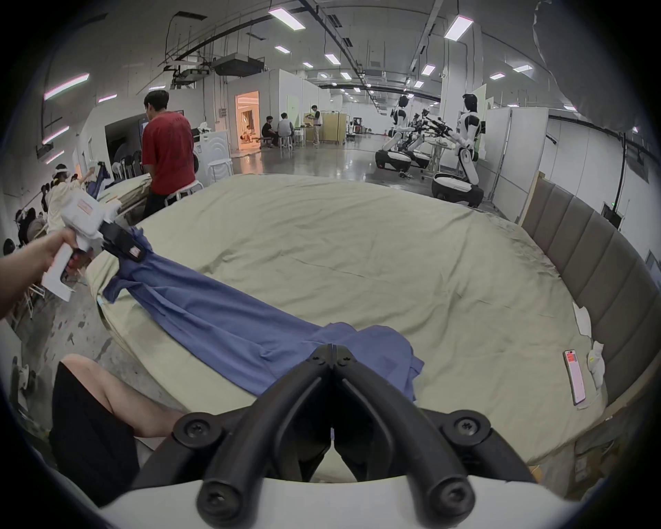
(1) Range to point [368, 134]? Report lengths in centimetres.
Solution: Approx. 622.2cm
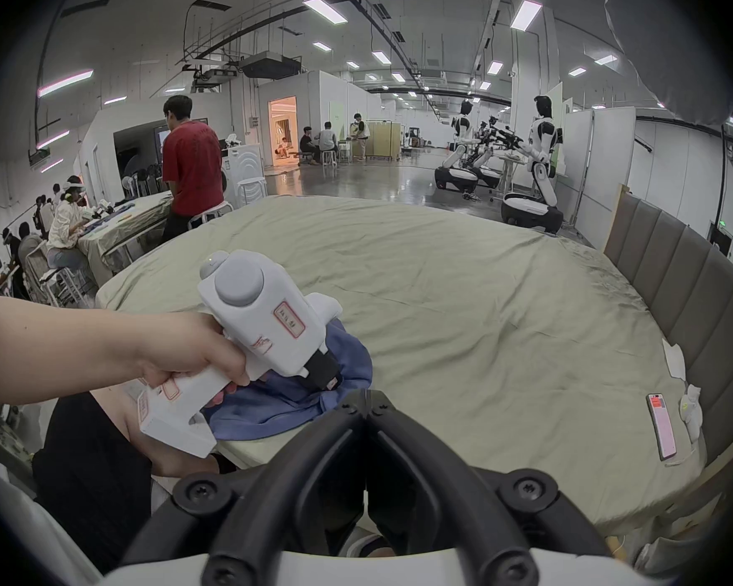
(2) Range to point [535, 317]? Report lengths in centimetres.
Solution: Approx. 45.2cm
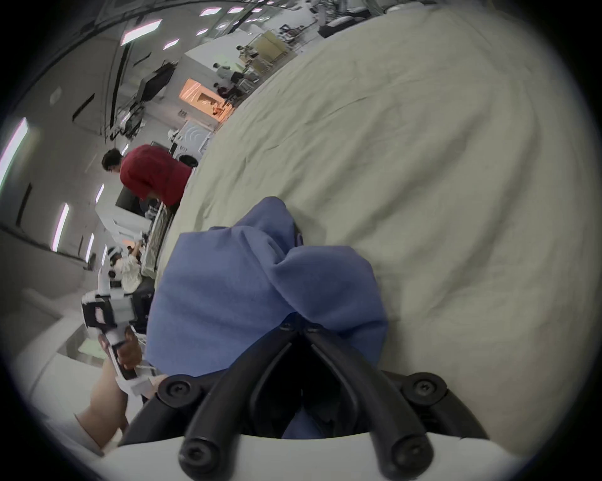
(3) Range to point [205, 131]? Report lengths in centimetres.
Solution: Approx. 225.0cm
